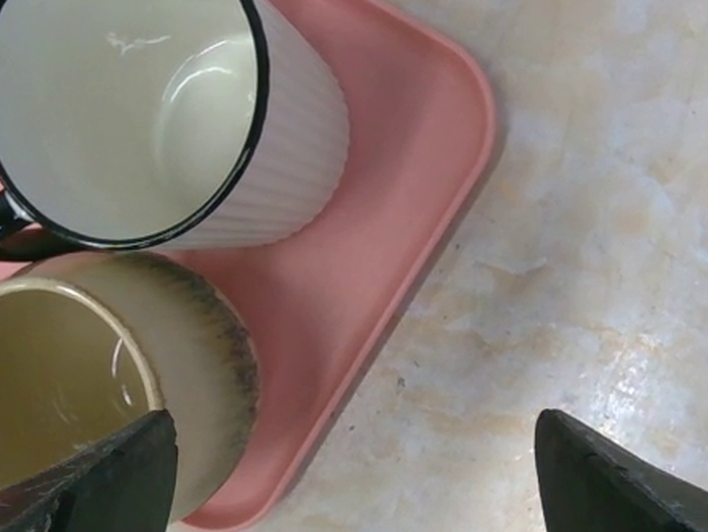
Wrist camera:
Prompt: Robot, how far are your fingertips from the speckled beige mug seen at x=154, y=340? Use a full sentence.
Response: Measured from the fingertips, the speckled beige mug is 85 millimeters away.

